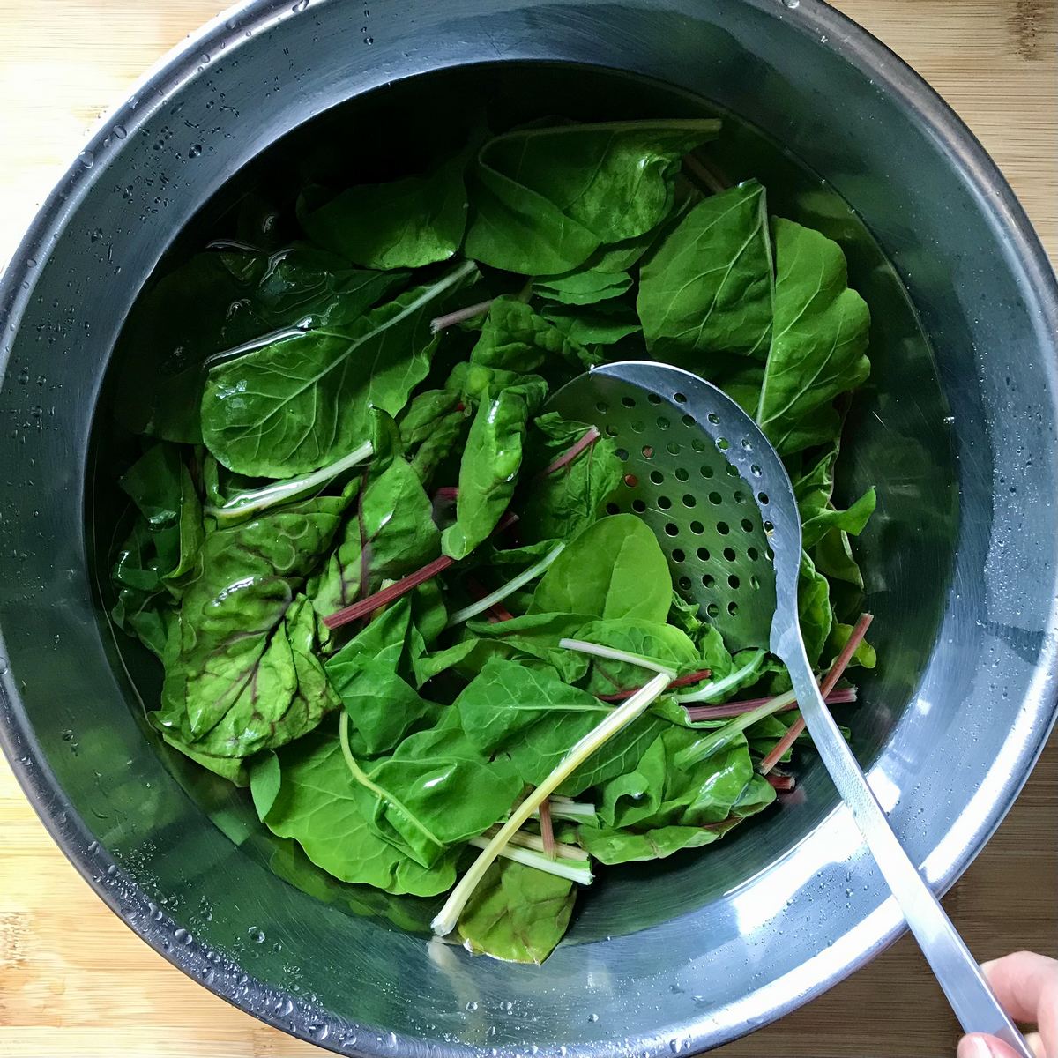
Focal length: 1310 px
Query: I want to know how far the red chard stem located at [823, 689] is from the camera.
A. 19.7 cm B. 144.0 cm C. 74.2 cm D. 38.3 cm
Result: D
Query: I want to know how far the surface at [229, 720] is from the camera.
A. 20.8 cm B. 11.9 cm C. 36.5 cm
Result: C
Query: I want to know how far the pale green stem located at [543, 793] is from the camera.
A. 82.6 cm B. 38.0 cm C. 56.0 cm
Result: B
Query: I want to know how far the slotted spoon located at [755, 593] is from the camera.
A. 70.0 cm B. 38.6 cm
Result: B
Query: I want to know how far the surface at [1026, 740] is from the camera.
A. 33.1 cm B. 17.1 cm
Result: A
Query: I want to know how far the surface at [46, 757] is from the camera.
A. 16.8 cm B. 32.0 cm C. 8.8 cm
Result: B
